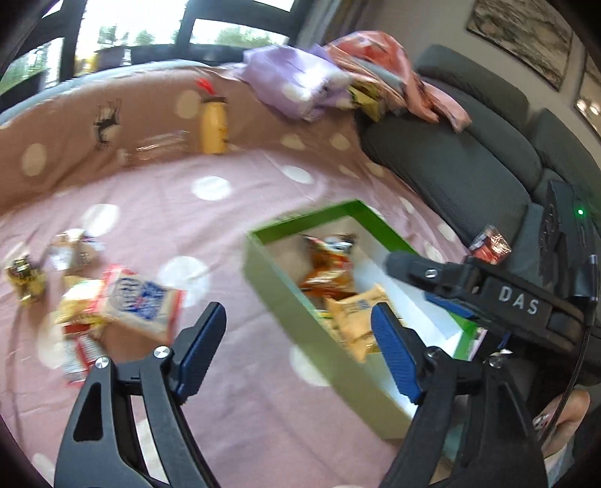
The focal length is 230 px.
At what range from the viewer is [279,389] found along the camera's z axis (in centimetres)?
20.0

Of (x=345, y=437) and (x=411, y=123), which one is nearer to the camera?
(x=345, y=437)

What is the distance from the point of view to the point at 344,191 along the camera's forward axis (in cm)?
52.4

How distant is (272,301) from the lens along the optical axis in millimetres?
246

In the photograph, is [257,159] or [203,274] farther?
[257,159]

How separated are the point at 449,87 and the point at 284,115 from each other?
0.747m

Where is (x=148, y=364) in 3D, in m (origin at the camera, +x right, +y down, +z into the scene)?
(-0.055, 0.043, 0.062)

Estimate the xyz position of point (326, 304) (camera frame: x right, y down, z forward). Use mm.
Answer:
(30, 68, 261)

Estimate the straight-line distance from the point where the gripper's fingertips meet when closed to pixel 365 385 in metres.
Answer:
0.112

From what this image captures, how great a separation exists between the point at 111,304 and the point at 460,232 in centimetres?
85.0

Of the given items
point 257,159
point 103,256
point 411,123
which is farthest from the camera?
point 411,123

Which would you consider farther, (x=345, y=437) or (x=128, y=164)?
(x=128, y=164)

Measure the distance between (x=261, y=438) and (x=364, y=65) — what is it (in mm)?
930

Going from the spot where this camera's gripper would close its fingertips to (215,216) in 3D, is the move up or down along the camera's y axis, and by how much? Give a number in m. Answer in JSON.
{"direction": "up", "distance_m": 0.080}

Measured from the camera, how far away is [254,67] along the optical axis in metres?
0.447

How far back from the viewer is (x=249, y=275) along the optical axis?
10.70 inches

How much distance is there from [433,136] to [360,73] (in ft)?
1.098

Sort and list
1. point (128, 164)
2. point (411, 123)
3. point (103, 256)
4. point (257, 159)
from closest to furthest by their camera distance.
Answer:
point (103, 256), point (128, 164), point (257, 159), point (411, 123)

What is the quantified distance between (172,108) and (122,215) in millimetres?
285

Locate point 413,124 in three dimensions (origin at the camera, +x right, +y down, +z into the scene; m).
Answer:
(0.406, -0.442, 0.681)

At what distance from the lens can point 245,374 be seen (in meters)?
0.202

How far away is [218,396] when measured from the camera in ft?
0.580

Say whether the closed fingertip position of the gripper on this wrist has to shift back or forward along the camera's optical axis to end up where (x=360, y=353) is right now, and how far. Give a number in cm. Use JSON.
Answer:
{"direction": "forward", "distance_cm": 8.3}

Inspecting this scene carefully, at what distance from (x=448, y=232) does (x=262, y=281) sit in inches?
24.83

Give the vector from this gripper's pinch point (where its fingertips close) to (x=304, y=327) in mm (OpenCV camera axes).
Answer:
(3, 44, 82)

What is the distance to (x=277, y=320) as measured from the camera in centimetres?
25.5

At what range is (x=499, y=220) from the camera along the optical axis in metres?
0.548
